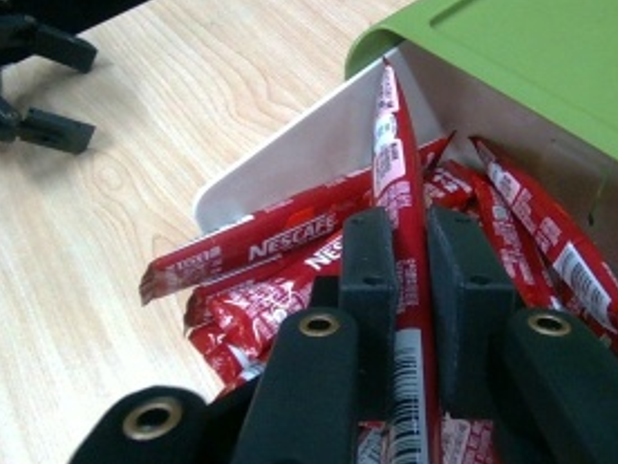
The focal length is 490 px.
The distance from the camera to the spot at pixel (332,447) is 4.9 centimeters.
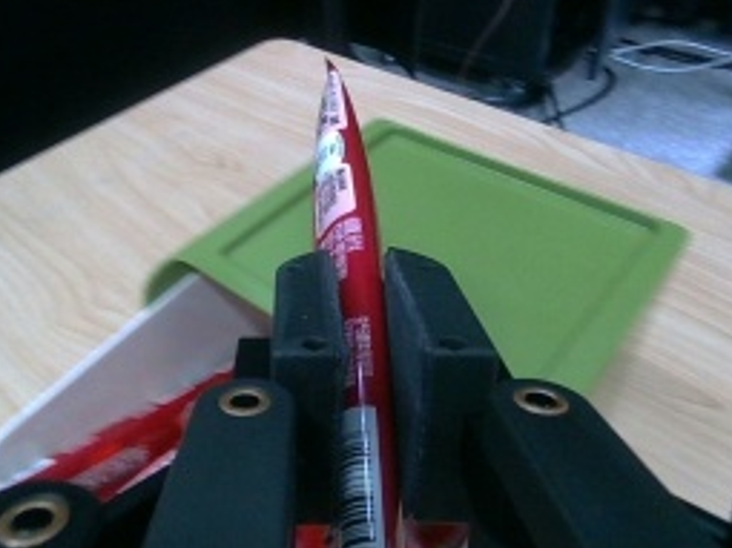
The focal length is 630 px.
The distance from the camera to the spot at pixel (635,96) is 173.5 centimeters.
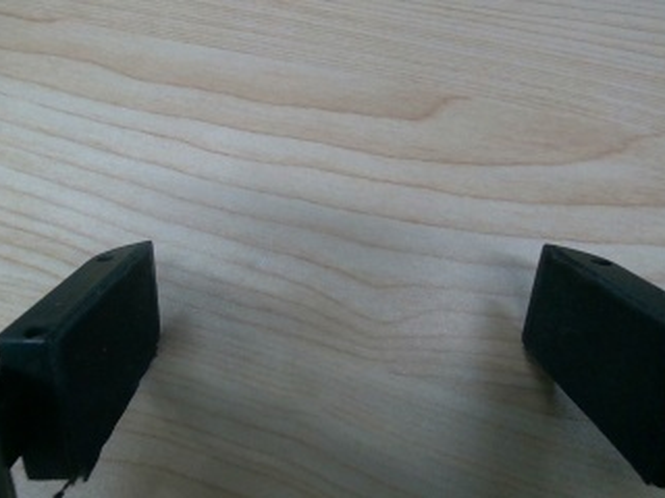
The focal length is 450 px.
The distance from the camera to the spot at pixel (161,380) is 9.6 centimeters.
